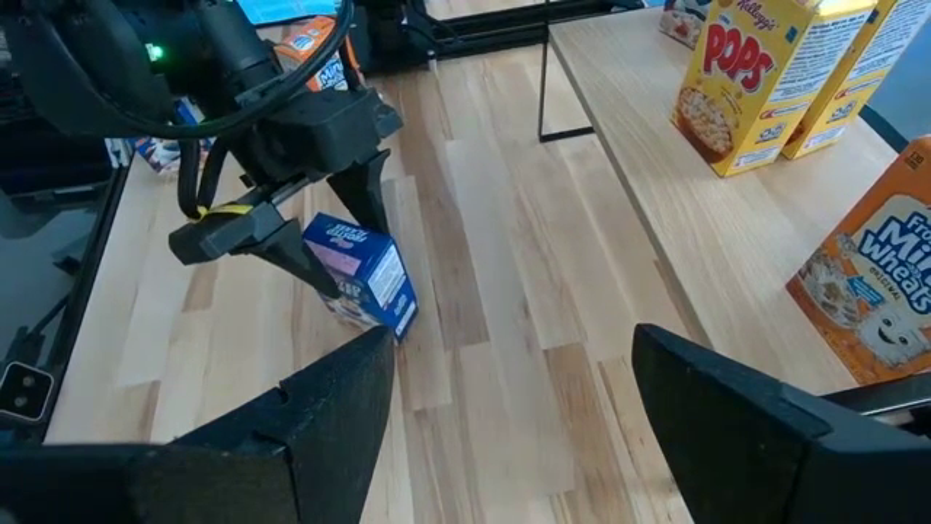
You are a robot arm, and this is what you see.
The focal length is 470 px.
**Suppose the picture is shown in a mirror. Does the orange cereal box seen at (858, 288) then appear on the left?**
Yes

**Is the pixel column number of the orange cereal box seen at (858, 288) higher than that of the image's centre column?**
Yes

